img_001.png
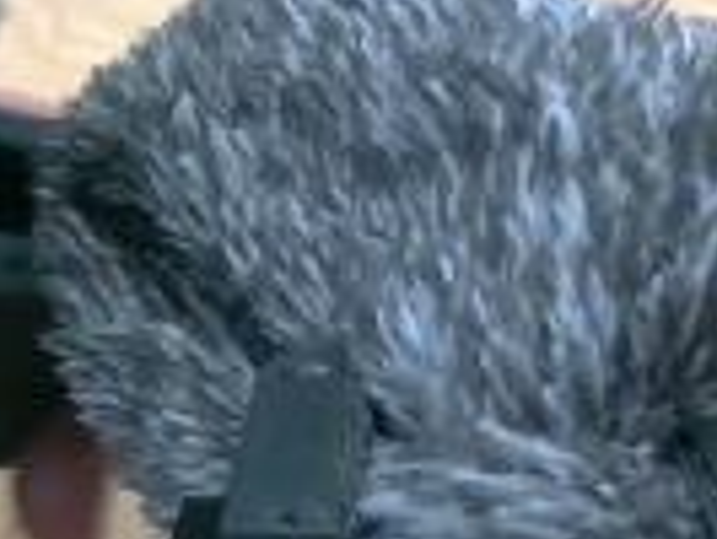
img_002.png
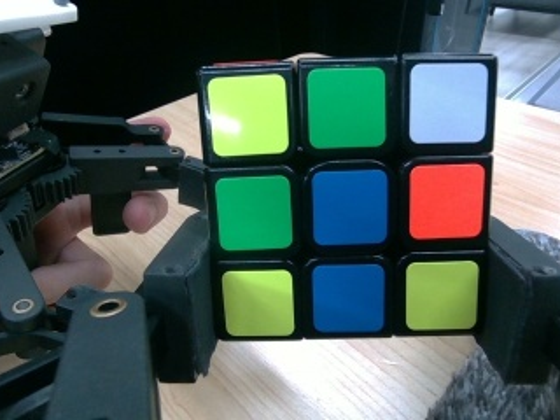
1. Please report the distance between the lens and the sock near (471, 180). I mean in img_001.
Roughly 10.3 cm from the viewpoint.
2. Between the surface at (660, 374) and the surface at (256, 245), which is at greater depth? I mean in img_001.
The surface at (256, 245) lies farther out.
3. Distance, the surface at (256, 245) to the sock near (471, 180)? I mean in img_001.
Straight line: 2.2 cm.
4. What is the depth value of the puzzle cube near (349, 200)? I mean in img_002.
I'd say 7.6 cm.
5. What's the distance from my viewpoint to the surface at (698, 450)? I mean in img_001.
About 8.4 cm from the camera.
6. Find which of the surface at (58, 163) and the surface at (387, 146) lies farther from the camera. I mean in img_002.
The surface at (58, 163) is further.
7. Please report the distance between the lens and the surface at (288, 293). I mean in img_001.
The camera is 10.4 cm from the surface at (288, 293).
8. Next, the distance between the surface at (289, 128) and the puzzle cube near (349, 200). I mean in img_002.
Close to 1.9 cm.
